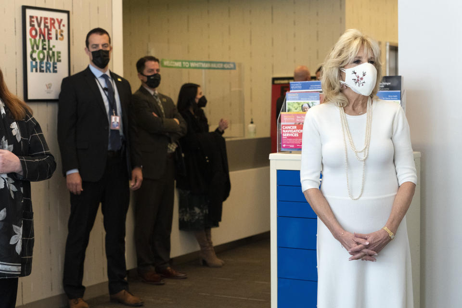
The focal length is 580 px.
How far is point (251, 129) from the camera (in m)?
7.53
